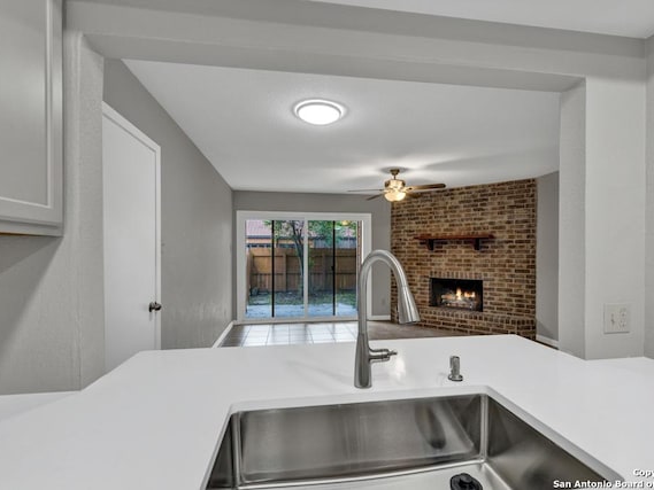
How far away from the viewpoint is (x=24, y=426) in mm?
810

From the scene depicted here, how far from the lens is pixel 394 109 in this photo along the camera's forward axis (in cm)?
247

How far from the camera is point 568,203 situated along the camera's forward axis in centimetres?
128

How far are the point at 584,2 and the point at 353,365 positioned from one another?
4.92ft

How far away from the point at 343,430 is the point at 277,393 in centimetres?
22

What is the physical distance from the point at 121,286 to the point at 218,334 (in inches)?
114

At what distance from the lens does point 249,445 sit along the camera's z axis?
2.94 feet

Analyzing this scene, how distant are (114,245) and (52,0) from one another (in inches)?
44.6

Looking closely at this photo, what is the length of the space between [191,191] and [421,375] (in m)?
2.80

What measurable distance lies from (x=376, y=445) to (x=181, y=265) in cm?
235

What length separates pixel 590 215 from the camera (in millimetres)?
1206

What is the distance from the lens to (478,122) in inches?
105

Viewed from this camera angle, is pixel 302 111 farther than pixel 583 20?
Yes

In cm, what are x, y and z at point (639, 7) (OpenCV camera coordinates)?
(109, -83, 108)

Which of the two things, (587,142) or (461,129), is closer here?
(587,142)

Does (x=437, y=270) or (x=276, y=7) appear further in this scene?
(x=437, y=270)

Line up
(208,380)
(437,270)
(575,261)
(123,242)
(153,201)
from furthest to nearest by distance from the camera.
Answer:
(437,270)
(153,201)
(123,242)
(575,261)
(208,380)

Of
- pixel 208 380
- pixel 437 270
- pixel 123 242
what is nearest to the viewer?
pixel 208 380

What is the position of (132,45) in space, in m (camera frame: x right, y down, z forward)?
(-0.64, -0.66, 1.10)

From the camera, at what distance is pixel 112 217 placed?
5.74ft

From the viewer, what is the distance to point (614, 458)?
0.61m

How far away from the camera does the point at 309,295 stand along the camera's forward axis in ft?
20.2

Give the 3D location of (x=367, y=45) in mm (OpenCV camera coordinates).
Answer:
(145, -709, 1139)
